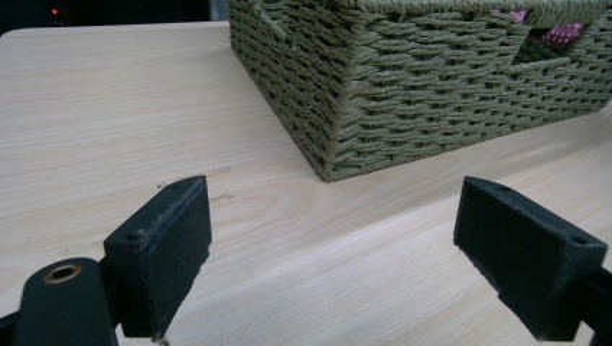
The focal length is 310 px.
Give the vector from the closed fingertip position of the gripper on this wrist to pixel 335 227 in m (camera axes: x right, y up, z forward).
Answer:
(0.010, -0.028, 0.096)

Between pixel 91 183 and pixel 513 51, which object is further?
pixel 513 51

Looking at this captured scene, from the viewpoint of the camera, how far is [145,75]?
32.3 centimetres

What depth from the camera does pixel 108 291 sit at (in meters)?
0.06

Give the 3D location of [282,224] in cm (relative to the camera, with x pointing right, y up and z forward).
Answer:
(-1.6, -3.4, 20.7)

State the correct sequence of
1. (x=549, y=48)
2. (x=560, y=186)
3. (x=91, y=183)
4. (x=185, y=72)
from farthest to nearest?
1. (x=549, y=48)
2. (x=185, y=72)
3. (x=560, y=186)
4. (x=91, y=183)

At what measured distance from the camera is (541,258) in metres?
0.07

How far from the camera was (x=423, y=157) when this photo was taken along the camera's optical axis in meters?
0.27

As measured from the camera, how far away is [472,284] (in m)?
0.19

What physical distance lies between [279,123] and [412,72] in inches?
4.94

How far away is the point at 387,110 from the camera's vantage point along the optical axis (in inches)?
8.58

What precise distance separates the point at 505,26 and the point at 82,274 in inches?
10.79

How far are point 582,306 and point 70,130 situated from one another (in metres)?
0.32

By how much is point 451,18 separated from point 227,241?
0.20m

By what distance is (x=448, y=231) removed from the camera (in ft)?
0.71

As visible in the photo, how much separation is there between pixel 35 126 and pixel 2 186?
0.223 ft

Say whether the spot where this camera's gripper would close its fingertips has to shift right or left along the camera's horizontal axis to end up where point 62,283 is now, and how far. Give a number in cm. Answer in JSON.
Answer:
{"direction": "left", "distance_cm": 5.6}

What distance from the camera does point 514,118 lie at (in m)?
0.30

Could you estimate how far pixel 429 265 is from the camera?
0.20 metres

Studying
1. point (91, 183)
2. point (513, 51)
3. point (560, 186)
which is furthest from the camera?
point (560, 186)

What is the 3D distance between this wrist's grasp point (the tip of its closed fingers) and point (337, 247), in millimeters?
94

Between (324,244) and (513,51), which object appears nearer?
(324,244)

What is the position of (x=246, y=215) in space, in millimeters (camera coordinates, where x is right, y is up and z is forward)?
(-40, -28, 209)

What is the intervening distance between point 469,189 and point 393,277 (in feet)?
0.36

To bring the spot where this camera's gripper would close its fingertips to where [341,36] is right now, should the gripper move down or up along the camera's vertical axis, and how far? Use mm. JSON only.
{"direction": "up", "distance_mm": 88}

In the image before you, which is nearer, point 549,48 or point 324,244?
point 324,244

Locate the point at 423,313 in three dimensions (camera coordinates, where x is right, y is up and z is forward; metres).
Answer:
(0.065, -0.078, 0.172)
